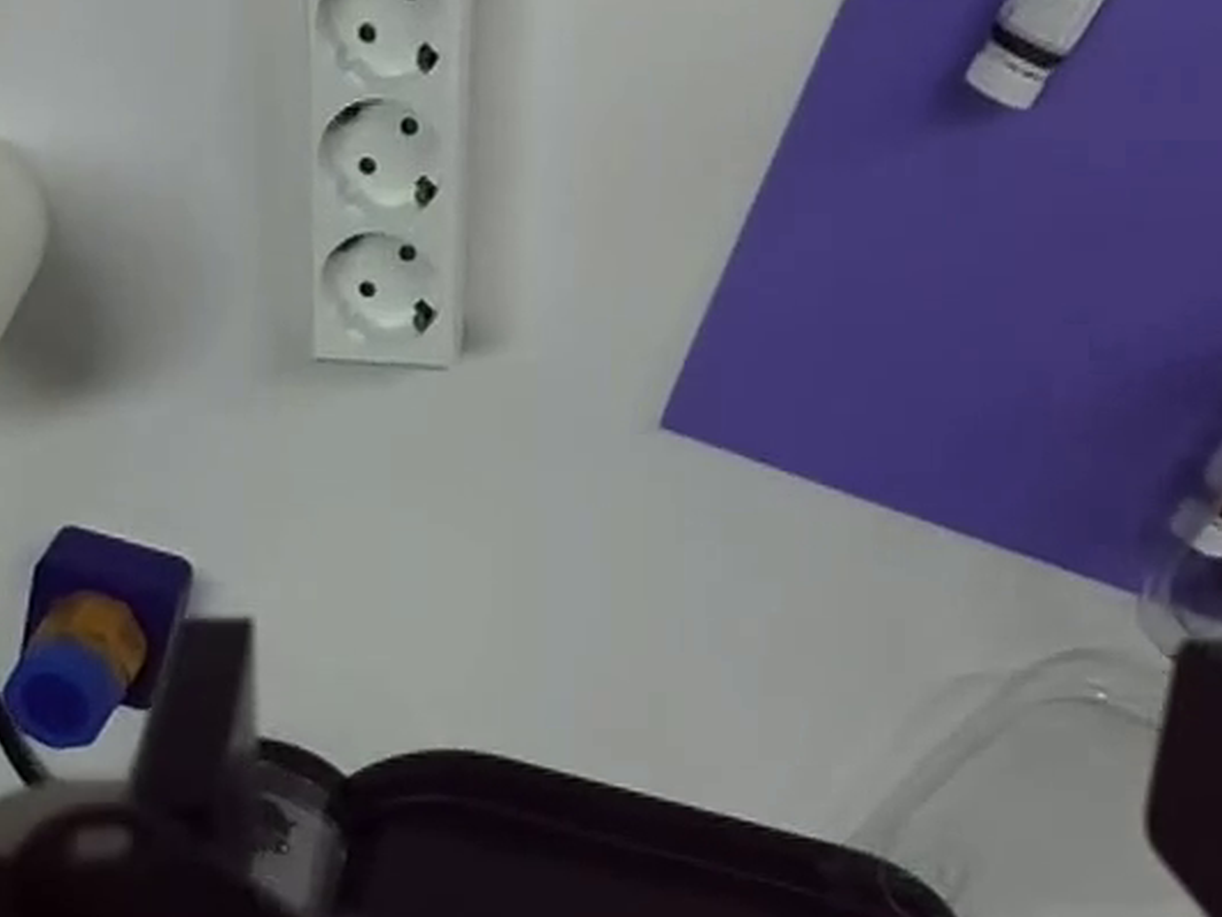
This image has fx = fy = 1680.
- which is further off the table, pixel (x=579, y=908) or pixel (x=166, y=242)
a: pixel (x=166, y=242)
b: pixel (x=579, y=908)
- b
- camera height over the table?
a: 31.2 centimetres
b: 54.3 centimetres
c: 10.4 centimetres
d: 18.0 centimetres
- b
